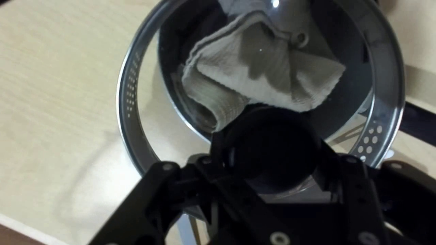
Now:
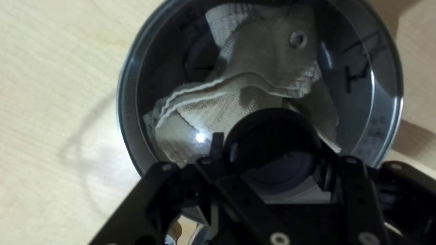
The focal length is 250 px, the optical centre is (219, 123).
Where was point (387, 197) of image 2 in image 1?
on the gripper
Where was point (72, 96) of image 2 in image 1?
[99, 54]
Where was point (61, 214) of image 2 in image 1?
[81, 179]
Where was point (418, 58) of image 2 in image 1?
[405, 9]
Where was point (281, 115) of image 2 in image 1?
moved
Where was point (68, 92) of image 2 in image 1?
[96, 51]
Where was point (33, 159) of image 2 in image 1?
[58, 120]
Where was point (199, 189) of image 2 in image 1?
on the gripper
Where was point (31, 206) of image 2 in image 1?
[52, 172]
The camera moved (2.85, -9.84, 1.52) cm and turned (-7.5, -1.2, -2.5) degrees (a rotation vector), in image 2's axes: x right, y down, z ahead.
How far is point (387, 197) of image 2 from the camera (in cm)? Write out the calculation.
Same point in image 1: it moves with the camera, so can't triangulate
Estimated depth ≈ 11.5 cm
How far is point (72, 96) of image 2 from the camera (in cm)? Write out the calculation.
Same point in image 1: (99, 54)
Lens distortion: small
Corrected for the turn = (99, 54) rotated by (7.5, 1.2, 2.5) degrees = (104, 13)
Disparity in y = 13 - 96 = -83 px
Pixels from centre = 13 - 123 = -110 px
Depth = (focal length × move down - pixels from centre × move ahead) / disparity = (250 × (-9.84) - (-110) × 1.52) / (-83) = (-2460 - (-167.2)) / (-83) = -2292.8 / (-83) = 27.6 cm
